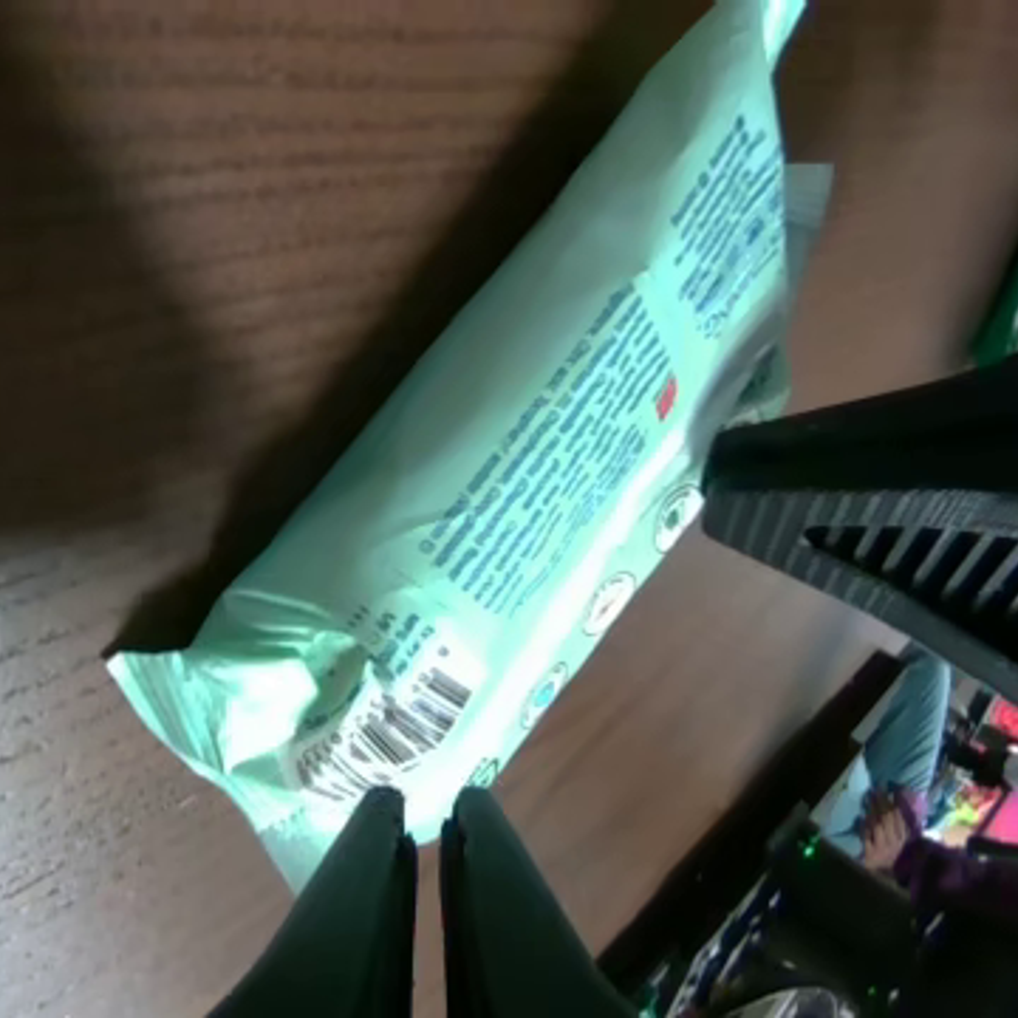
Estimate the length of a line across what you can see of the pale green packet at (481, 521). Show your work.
Actual size ≈ 10.7 cm
Edge pixels: (232, 793), (785, 191)
Apparent size = √((785 - 232)² + (793 - 191)²) = 817 px
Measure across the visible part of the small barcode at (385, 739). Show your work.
Actual size ≈ 2.3 cm
Edge pixels: (315, 791), (461, 684)
Apparent size = √((461 - 315)² + (791 - 684)²) = 181 px
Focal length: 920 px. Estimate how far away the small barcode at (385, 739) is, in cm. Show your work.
Distance from the camera = focal length × actual size / apparent size = 920 × 2.3 / 181 = 11.7 cm
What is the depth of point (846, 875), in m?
0.47
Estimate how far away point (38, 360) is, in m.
0.08
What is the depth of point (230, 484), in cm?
10.7
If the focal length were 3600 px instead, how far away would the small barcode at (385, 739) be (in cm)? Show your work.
Distance from the camera = focal length × actual size / apparent size = 3600 × 2.3 / 181 = 45.7 cm
